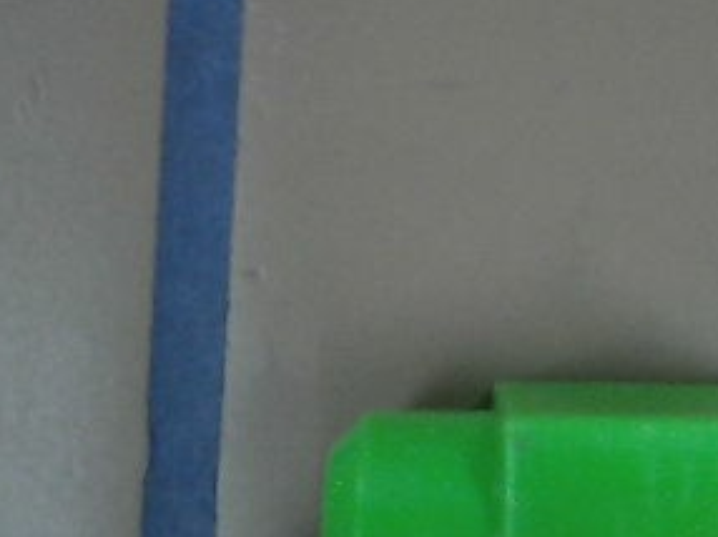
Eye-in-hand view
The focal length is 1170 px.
Input: Are the camera and the spot at pixel (659, 79) separated by more than 30 cm?
A: Yes
B: No
Output: B: No
Input: What is the distance between the spot at pixel (146, 136) and the spot at pixel (21, 287), measured point to point?
A: 1.6 cm
B: 2.7 cm
C: 1.0 cm
D: 4.5 cm
Output: B: 2.7 cm
Input: Need the closer of the spot at pixel (561, 425) and the spot at pixel (33, 174) to the camera.
A: the spot at pixel (561, 425)
B: the spot at pixel (33, 174)
Output: A: the spot at pixel (561, 425)
Input: The spot at pixel (146, 136) or the spot at pixel (596, 455), which one's closer?
A: the spot at pixel (596, 455)
B: the spot at pixel (146, 136)
Output: A: the spot at pixel (596, 455)
Input: the depth at the spot at pixel (21, 287)?
A: 47.5 cm
B: 27.8 cm
C: 16.3 cm
D: 9.6 cm
Output: C: 16.3 cm
